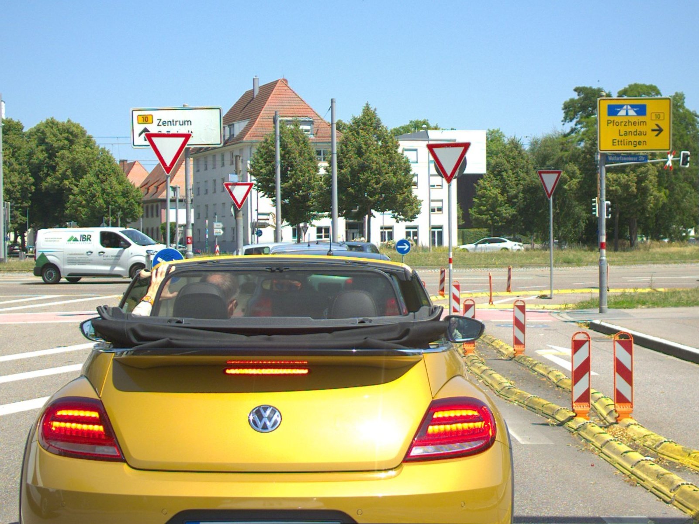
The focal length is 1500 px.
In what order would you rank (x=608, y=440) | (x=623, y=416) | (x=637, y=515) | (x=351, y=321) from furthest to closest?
(x=623, y=416), (x=608, y=440), (x=637, y=515), (x=351, y=321)

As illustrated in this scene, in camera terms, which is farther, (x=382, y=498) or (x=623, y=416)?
(x=623, y=416)

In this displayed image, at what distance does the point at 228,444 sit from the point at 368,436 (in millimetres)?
472

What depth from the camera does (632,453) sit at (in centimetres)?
1018

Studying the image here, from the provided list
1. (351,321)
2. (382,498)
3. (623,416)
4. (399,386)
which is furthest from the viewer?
(623,416)

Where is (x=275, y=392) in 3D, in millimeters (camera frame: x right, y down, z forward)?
(-254, 442, 5111)

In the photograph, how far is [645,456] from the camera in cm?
1009

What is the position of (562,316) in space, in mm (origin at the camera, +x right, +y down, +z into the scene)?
(4251, 1087, 29837)

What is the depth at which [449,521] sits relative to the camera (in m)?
4.90

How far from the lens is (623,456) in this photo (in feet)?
34.0

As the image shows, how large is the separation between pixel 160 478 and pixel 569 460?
6.03 m

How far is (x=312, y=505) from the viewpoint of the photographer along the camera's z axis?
483 centimetres

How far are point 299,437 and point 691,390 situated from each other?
11.3 meters

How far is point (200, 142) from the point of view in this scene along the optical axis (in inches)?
1030

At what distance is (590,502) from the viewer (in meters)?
8.81

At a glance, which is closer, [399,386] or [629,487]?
[399,386]

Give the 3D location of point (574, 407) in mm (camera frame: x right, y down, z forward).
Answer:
(2100, 1348, 14000)

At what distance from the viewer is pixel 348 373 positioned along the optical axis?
5070 mm

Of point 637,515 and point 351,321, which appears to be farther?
point 637,515

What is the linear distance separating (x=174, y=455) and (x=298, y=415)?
1.42 feet

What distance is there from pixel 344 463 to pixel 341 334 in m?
0.58

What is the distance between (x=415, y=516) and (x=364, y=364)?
0.65 metres

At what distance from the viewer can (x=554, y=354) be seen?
20489 mm
